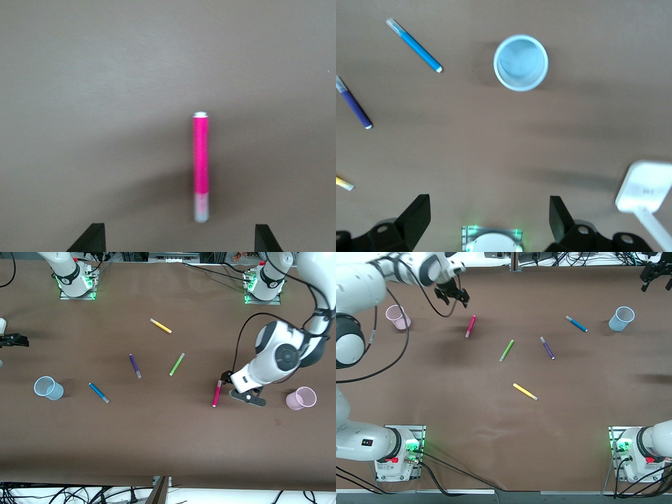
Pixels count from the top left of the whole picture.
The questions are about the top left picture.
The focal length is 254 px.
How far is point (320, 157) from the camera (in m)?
0.329
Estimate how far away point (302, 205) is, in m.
0.335
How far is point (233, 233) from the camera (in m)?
0.327
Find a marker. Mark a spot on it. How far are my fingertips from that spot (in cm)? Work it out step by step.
Where the fingertips would meet: pixel (180, 229), depth ≈ 16.4 cm
Marker: pixel (201, 167), depth ≈ 29.8 cm
Ahead = object depth − fingertip depth = 29.8 − 16.4 = 13.4 cm
Right of the fingertips ≈ 1.6 cm
Down from the fingertips ≈ -2.3 cm
Distance = √(ahead² + right² + down²) = √(13.4² + 1.6² + (-2.3)²) = 13.7 cm
